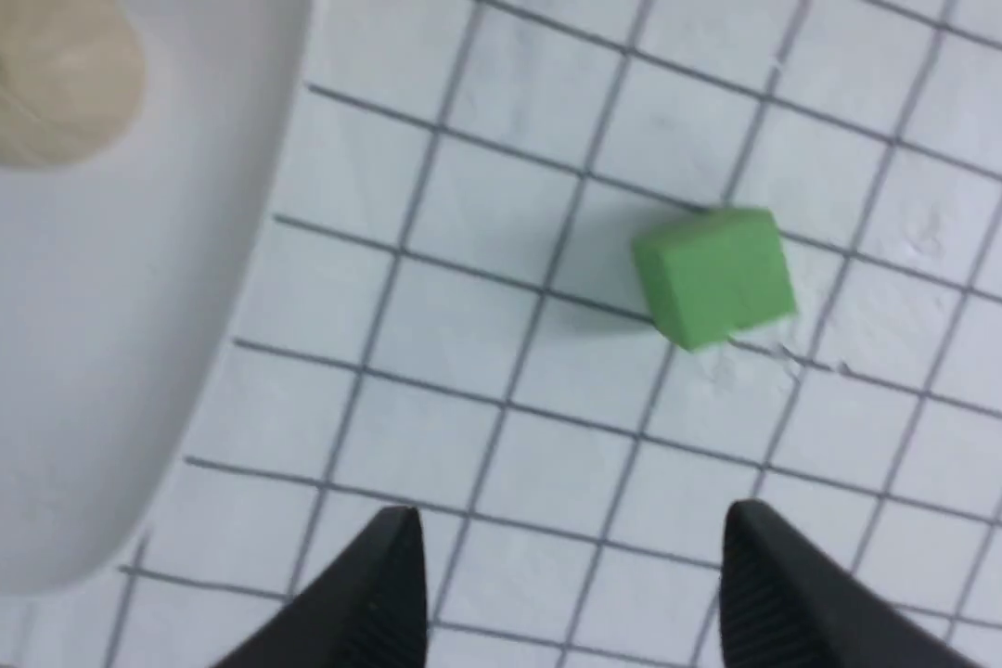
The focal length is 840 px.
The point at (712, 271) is 4 cm above the table.
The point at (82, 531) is 2 cm above the table.
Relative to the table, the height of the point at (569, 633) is 0 cm.
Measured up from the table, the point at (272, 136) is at 2 cm.
